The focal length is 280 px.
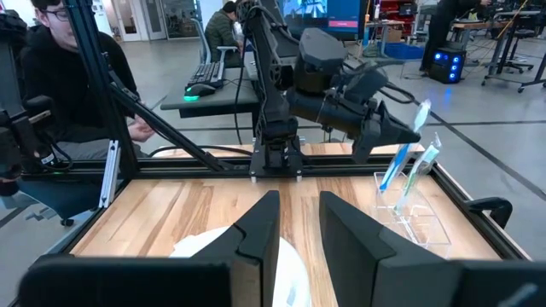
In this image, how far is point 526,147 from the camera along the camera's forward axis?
2509 millimetres

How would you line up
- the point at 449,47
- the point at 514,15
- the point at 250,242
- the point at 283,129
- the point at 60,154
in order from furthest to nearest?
the point at 449,47 → the point at 514,15 → the point at 60,154 → the point at 283,129 → the point at 250,242

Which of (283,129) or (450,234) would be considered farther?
(283,129)

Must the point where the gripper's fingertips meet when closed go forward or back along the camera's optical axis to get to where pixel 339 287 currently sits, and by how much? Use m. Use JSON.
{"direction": "back", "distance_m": 0.028}

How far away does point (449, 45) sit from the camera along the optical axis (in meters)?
4.283

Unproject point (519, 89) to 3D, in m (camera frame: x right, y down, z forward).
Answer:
(3.499, -0.929, 3.895)

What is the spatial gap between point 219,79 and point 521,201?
84.42 inches

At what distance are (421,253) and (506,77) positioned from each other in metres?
5.704

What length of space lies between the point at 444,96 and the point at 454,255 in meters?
4.119

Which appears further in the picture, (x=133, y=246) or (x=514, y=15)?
(x=514, y=15)

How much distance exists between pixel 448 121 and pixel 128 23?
5540mm

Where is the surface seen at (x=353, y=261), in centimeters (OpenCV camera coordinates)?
(2.1, 2.7, 7.1)

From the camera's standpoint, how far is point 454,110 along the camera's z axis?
3388 millimetres

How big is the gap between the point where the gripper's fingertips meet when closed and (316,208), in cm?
46.8

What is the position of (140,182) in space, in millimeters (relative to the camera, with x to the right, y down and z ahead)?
(-324, 67, 674)

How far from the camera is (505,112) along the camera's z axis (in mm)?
3267

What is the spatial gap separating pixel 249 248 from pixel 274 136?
0.550 metres

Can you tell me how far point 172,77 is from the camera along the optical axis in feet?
14.067

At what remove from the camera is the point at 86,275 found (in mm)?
36

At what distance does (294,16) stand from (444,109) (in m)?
3.066

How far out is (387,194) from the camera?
0.588 m

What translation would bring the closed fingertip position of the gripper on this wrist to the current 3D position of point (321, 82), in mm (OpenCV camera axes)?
(56, -119, 276)

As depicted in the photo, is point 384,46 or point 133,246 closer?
point 133,246

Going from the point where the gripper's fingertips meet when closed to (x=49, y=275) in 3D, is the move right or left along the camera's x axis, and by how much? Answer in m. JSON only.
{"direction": "left", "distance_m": 0.040}

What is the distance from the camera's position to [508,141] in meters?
2.634

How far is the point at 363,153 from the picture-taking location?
368mm

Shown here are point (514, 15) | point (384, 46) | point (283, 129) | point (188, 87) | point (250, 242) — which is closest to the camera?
point (250, 242)
